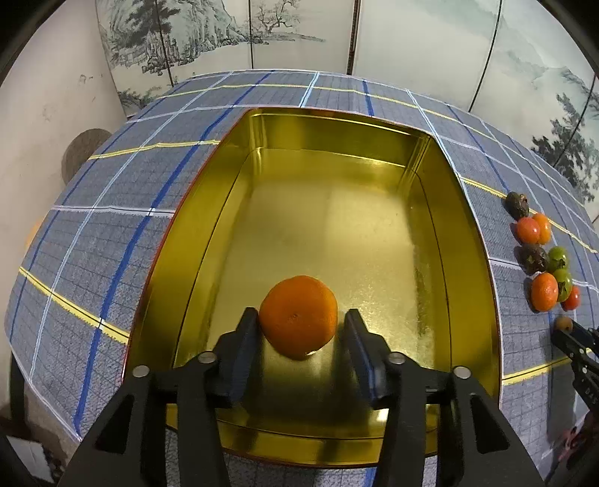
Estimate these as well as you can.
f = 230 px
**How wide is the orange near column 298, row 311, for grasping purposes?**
It's about 39 millimeters across.

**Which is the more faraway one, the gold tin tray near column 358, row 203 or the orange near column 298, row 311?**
The more distant is the gold tin tray.

